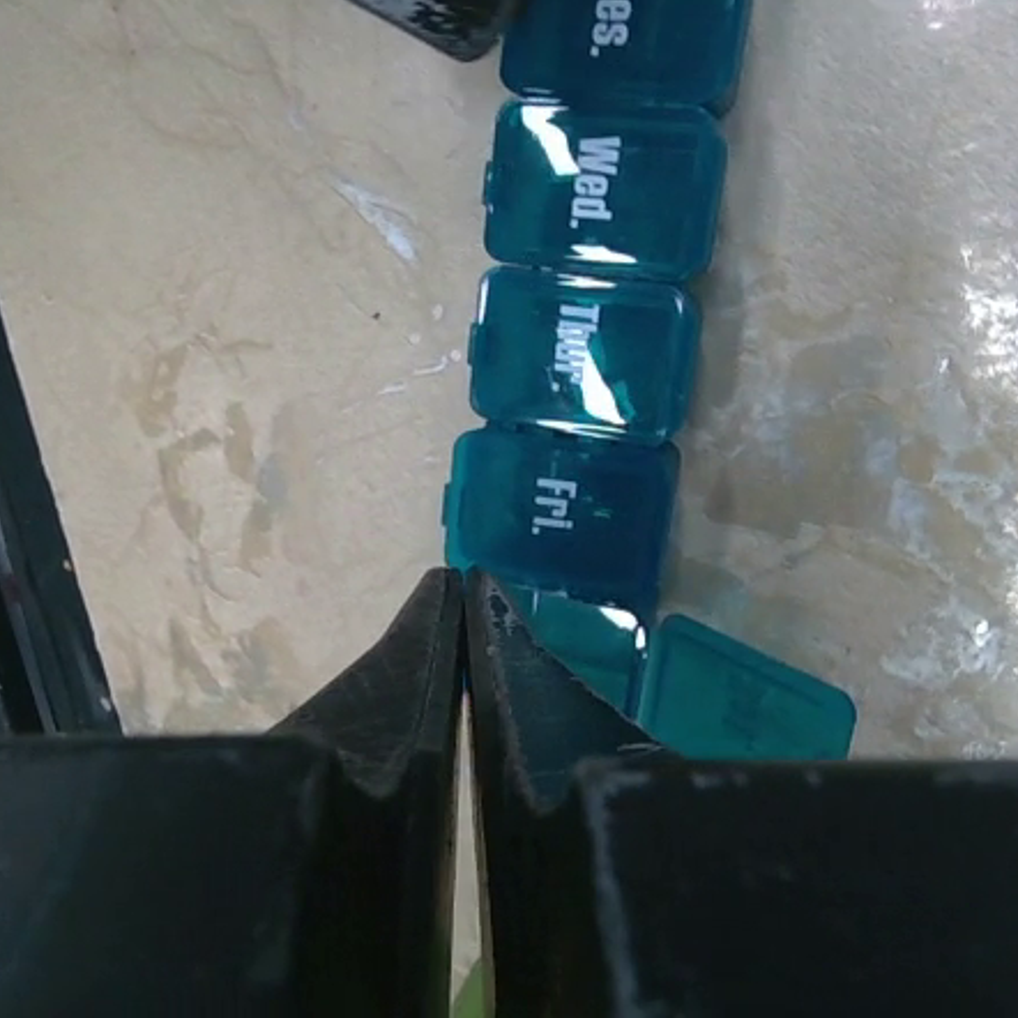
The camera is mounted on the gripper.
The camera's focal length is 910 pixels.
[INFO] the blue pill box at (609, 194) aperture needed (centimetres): 2.6
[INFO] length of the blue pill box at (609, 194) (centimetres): 4.0
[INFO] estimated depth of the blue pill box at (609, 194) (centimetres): 15.3
